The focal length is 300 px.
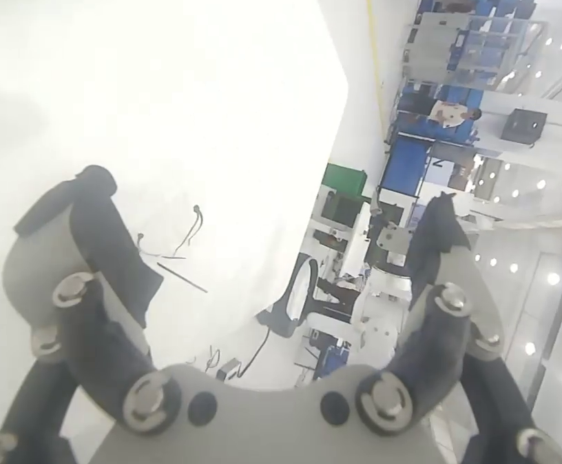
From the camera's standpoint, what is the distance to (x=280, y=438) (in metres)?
0.06

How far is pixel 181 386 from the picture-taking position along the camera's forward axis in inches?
2.57

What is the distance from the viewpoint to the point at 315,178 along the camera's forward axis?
77.9 cm

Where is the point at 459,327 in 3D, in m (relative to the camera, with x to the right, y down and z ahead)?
(0.043, 0.022, 0.079)

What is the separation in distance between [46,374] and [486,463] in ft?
0.33

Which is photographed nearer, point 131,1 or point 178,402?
point 178,402

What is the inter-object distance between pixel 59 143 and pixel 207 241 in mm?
242

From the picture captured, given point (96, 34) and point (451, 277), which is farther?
point (96, 34)

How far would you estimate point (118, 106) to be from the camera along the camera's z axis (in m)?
0.23

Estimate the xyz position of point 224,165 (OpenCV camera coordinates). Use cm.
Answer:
(-7.5, -9.2, 39.5)

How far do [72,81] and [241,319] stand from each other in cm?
52.8

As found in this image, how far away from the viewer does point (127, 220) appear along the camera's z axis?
0.28m

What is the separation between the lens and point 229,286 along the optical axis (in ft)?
1.77

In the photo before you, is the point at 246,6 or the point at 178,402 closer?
the point at 178,402

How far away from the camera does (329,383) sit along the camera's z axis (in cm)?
6.8

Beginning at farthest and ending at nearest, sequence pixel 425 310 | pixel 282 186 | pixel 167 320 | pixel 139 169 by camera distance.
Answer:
pixel 282 186 > pixel 167 320 > pixel 139 169 > pixel 425 310

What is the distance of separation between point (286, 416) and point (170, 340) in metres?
0.41

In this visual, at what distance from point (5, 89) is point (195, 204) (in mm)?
216

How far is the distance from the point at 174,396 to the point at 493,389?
7.3 centimetres

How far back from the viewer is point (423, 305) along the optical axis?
3.35 inches

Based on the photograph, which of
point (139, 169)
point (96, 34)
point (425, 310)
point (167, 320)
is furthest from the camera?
point (167, 320)

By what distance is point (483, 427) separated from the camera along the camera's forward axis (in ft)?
0.26

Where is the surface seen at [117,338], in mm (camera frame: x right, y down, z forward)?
(-39, 24, 77)
